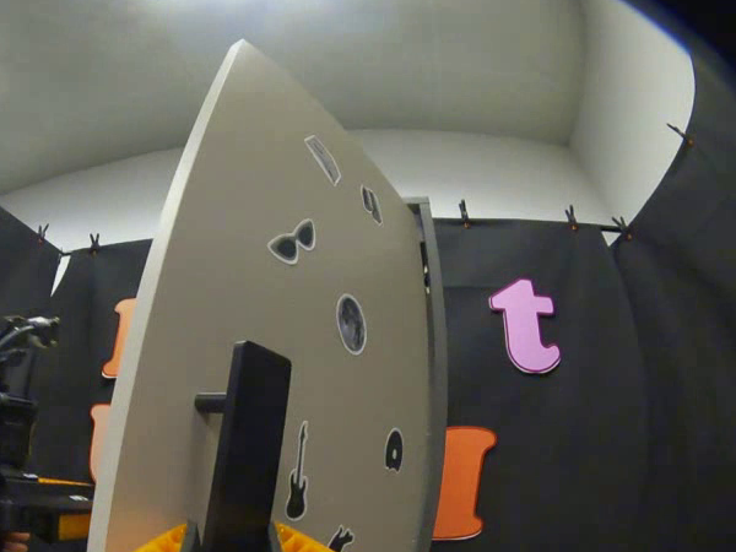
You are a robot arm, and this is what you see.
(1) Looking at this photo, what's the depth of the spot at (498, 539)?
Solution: about 69.6 cm
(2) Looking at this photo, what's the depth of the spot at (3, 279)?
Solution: about 101.6 cm
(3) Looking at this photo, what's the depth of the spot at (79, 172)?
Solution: about 218.9 cm
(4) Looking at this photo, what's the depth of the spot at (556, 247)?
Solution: about 116.6 cm
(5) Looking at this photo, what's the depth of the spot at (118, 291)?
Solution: about 112.3 cm
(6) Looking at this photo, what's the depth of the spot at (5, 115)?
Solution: about 154.0 cm
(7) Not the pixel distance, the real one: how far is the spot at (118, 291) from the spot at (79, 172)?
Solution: about 184.3 cm
